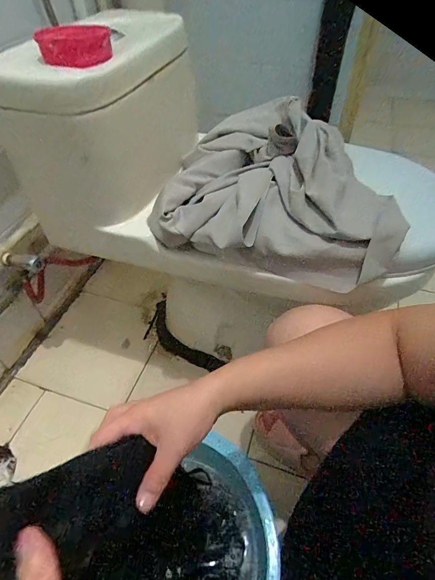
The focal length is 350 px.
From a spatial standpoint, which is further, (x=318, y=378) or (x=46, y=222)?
(x=46, y=222)

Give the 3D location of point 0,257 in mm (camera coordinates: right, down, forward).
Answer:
(-440, -67, 704)

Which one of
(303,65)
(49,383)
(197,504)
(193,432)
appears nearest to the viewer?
(193,432)

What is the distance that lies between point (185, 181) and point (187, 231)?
9.5 cm

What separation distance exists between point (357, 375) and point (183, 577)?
45.4 cm

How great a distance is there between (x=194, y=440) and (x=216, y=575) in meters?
0.382

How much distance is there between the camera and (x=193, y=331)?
34.70 inches

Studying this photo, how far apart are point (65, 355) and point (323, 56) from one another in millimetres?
857

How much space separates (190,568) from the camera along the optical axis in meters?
0.550

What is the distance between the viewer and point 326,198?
0.489 m

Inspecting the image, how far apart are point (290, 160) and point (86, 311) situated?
72.9cm

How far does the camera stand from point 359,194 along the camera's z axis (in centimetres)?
50.6

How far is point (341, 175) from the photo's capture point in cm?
52.3

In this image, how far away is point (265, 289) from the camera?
0.540 meters

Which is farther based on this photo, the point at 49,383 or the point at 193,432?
the point at 49,383

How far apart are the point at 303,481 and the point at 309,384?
0.471m

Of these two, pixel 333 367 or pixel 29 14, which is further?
pixel 29 14

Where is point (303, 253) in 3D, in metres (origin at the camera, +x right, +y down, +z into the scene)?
(0.121, -0.051, 0.489)

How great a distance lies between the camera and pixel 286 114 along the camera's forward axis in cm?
59.4

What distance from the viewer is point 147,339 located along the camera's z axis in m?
0.934

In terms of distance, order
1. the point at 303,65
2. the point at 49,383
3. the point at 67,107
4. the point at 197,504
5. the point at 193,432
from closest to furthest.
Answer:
the point at 193,432 < the point at 303,65 < the point at 67,107 < the point at 197,504 < the point at 49,383

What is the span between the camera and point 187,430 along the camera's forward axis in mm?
321

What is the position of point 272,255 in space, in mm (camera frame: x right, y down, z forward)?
(78, -49, 495)
